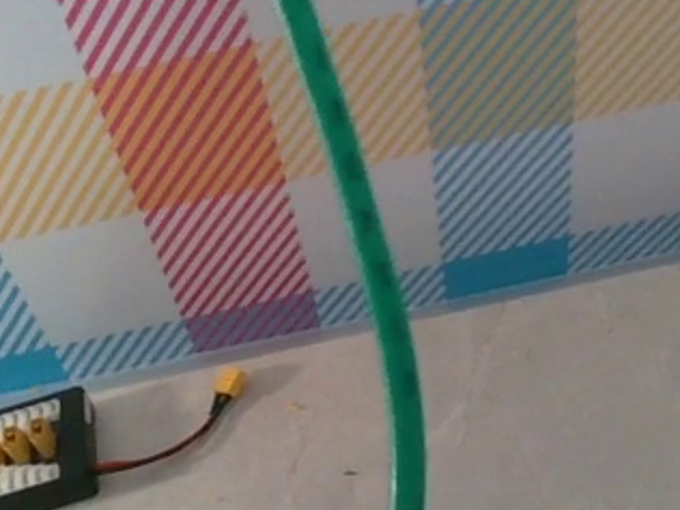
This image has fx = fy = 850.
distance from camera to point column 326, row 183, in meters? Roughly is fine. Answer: Somewhere near 0.51 meters.
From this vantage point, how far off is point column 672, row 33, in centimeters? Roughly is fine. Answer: It's 48 centimeters away.
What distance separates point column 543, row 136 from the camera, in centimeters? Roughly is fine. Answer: About 51 centimeters.
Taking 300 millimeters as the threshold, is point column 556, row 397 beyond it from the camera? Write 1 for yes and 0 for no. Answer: 1
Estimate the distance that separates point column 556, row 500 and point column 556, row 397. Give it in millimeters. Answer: Straight line: 65 millimeters.
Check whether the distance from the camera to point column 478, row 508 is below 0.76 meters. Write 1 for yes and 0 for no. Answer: 1
